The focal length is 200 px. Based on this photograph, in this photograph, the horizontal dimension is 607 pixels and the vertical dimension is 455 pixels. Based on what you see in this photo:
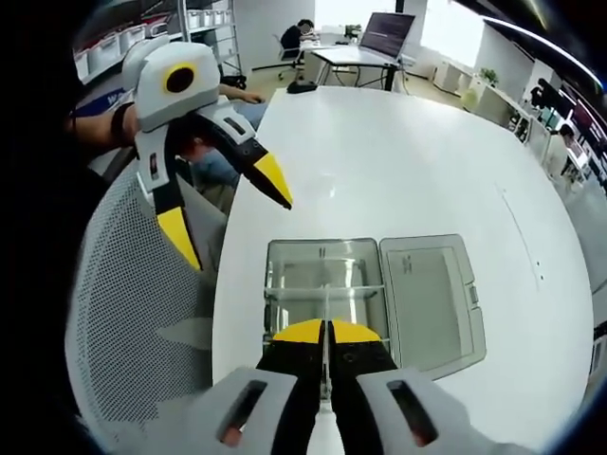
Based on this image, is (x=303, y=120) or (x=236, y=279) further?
(x=303, y=120)

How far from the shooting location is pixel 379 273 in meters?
0.196

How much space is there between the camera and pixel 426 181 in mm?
326

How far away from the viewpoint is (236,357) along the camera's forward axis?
183mm

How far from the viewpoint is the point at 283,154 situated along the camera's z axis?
35.7 cm

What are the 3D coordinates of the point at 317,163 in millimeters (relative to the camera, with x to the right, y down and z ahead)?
(-3, -120, 342)

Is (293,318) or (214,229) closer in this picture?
(293,318)

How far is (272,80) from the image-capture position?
2.813 metres

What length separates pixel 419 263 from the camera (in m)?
0.206

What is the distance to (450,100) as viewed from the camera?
2.488m

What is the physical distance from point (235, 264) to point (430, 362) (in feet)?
0.840

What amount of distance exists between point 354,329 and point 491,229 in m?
0.359

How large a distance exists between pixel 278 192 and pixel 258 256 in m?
0.121

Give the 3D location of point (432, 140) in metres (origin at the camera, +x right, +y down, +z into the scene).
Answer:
(0.281, -0.226, 0.405)

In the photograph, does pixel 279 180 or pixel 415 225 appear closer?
pixel 279 180

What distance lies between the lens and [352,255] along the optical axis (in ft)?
0.791

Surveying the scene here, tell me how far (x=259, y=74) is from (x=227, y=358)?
474.3 centimetres

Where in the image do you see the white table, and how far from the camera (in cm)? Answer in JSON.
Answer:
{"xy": [398, 161], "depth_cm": 35.2}
